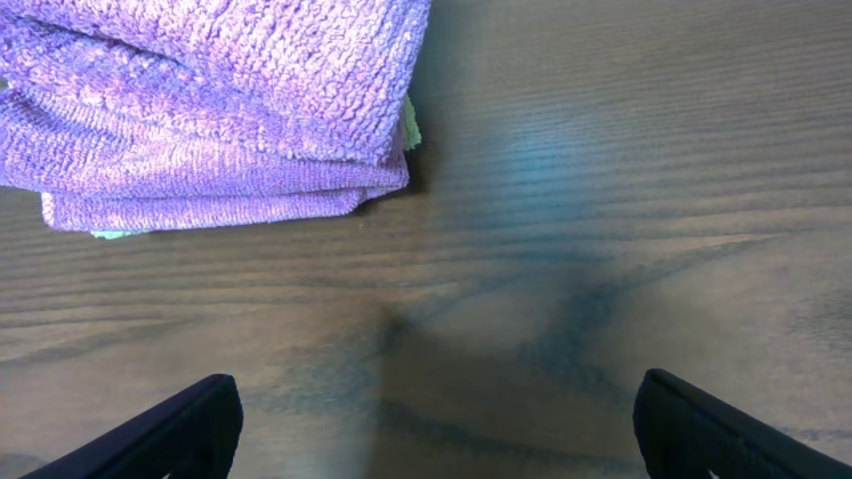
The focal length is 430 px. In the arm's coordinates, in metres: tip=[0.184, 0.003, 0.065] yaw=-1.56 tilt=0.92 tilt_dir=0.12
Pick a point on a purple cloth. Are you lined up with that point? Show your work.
Purple cloth: pixel (200, 112)
Going straight down, the gripper lands at: (452, 418)
Offset right in the image ≈ -0.077 m
Offset up in the image ≈ 0.089 m
Image right, in the arm's axes = (cos(yaw), sin(yaw)) = (cos(-1.56), sin(-1.56)) = (0.011, -1.000)
Image up, in the arm's axes = (-sin(yaw), cos(yaw)) = (1.000, 0.011)
Move = offset right · image right + offset up · image up = -0.077 · (0.011, -1.000) + 0.089 · (1.000, 0.011) = (0.088, 0.078) m
Goal = tip + move = (0.184, 0.003) + (0.088, 0.078) = (0.272, 0.081) m
Length of the move = √(0.088² + 0.078²) = 0.118 m
Lined up (within 0.02 m)? 0.118 ≥ 0.02, so no
